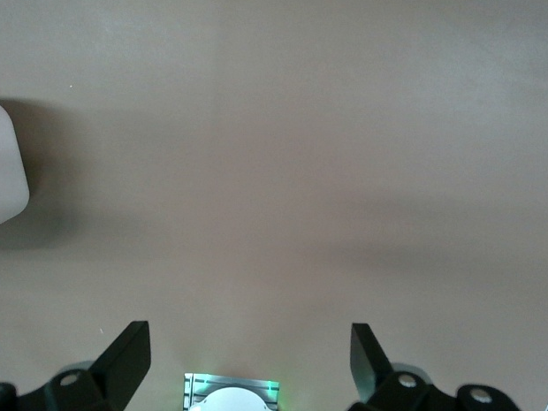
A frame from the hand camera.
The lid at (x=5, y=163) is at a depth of 518 mm.
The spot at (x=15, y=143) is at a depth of 546 mm.
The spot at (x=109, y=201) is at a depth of 590 mm.
